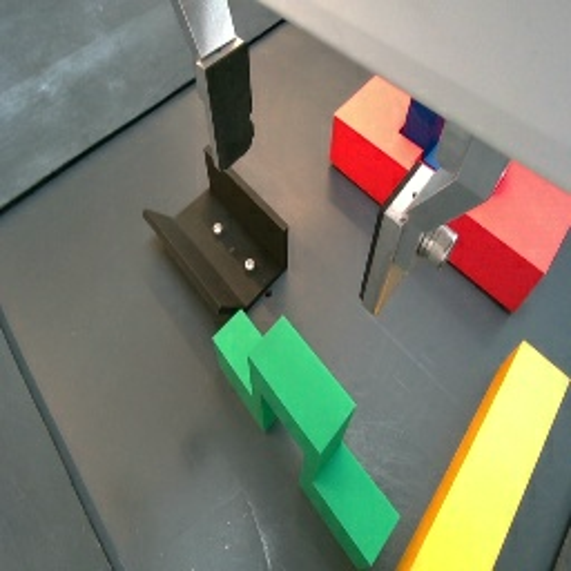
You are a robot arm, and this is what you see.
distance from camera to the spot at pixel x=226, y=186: 364 mm
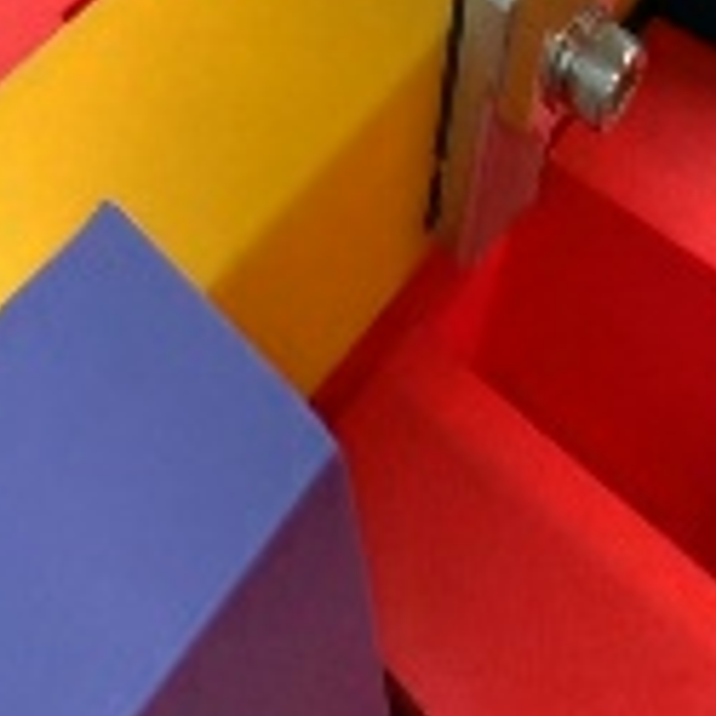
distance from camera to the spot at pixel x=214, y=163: 102 mm
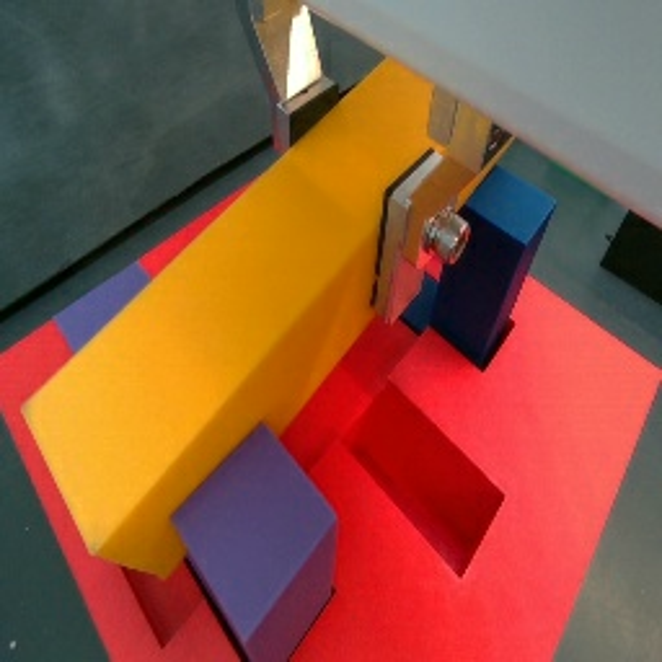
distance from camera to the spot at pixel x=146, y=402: 91 mm
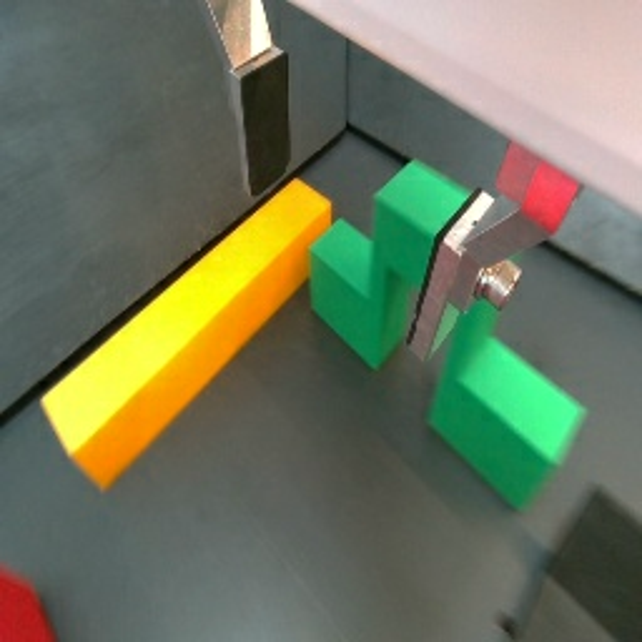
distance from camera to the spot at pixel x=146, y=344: 227 mm
